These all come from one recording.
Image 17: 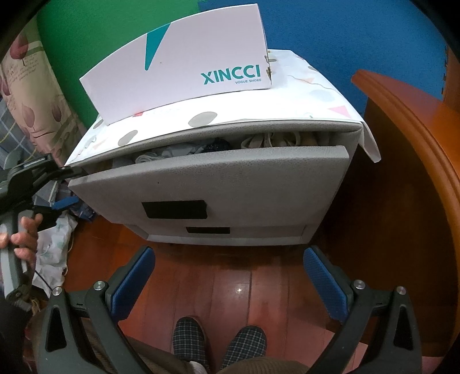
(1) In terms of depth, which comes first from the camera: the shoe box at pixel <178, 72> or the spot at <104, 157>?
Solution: the shoe box at pixel <178, 72>
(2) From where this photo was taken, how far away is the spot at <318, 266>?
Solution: about 8.1 cm
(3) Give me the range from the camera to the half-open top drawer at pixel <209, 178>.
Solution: about 19.5 cm
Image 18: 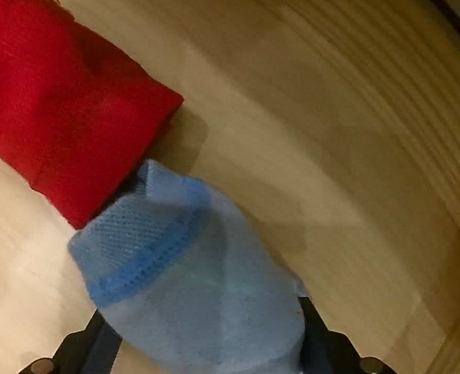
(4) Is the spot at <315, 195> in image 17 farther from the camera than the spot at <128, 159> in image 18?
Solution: yes
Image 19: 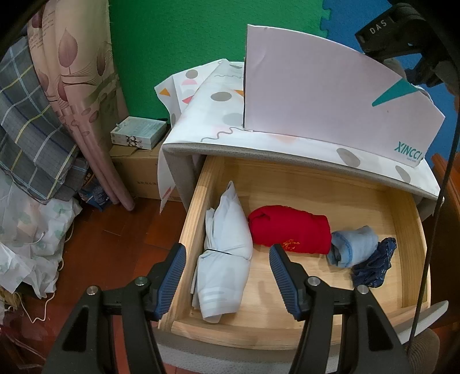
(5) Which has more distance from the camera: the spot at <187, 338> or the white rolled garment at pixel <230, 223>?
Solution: the white rolled garment at pixel <230, 223>
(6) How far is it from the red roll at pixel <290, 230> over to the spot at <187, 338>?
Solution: about 17.1 cm
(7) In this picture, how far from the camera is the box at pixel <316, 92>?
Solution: about 13.1 cm
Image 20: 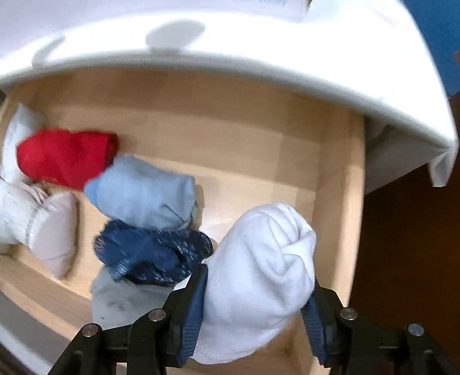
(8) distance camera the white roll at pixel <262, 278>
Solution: about 7.6 cm
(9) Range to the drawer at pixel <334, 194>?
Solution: about 17.4 cm
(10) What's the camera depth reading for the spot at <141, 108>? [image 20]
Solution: about 25.9 cm
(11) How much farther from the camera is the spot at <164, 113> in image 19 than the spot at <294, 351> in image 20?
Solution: 39.5 cm
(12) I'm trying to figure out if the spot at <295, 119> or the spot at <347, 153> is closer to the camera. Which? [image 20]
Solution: the spot at <347, 153>
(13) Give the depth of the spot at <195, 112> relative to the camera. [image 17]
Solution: about 18.7 cm
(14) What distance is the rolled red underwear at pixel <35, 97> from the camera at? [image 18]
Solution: about 8.1 cm
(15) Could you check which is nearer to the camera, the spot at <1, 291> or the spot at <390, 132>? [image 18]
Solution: the spot at <1, 291>
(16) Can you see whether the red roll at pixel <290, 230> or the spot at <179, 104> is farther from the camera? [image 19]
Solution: the spot at <179, 104>
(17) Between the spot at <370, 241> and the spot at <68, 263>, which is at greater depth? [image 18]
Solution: the spot at <370, 241>
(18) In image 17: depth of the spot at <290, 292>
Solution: about 45.1 cm
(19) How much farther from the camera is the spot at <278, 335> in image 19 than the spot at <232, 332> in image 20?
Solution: 4.6 cm
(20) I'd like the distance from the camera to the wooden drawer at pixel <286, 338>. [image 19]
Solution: about 12.3 cm
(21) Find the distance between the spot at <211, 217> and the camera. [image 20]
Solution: about 22.0 cm
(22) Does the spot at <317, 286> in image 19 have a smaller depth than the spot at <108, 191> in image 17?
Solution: yes
